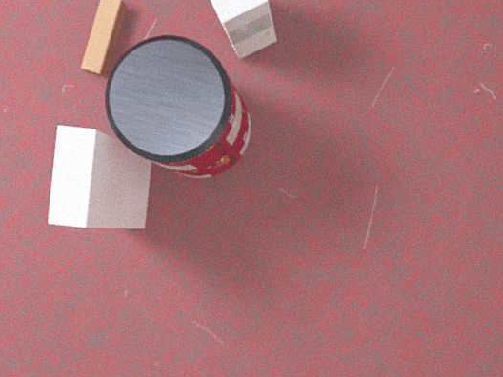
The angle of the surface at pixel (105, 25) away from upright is 90°.
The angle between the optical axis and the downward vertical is 7°.
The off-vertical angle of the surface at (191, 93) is 90°.
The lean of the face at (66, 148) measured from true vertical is 90°.
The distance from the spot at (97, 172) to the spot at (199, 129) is 6 cm.
